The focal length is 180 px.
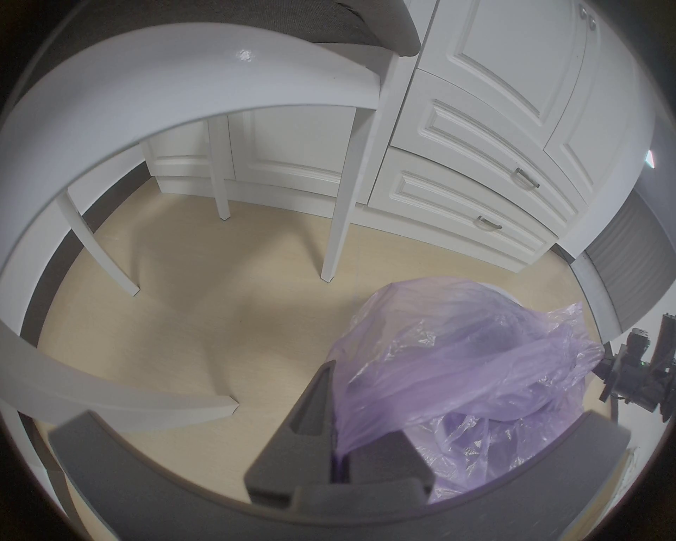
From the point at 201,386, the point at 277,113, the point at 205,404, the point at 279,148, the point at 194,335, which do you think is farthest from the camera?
the point at 279,148

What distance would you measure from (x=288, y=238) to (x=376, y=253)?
25.5 centimetres

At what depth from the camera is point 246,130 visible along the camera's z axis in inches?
14.09

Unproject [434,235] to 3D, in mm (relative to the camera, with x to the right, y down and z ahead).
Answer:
(332, -122, 564)

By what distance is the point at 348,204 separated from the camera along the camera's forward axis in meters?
0.268

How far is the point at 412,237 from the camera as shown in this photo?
0.589 meters

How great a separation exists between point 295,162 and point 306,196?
0.108m

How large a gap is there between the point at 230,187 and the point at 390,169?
484 millimetres

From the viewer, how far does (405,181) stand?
43.5 cm

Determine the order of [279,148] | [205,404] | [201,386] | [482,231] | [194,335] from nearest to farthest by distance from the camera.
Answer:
[205,404]
[201,386]
[194,335]
[279,148]
[482,231]

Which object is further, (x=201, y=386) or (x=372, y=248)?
(x=372, y=248)

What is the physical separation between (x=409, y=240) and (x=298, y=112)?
0.497 meters

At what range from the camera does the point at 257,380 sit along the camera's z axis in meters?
0.281

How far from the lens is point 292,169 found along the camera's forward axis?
44.4 centimetres

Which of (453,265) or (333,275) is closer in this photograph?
(333,275)

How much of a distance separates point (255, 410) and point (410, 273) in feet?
1.622

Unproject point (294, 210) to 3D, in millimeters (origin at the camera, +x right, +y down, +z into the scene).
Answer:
(-135, -197, 566)

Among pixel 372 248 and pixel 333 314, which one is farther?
pixel 372 248

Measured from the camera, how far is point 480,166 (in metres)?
0.348

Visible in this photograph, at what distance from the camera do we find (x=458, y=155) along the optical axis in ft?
1.127

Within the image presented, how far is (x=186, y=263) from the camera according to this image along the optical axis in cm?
38.3

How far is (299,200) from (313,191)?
0.208ft

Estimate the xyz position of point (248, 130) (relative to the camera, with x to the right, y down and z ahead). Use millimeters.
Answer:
(-220, -352, 358)
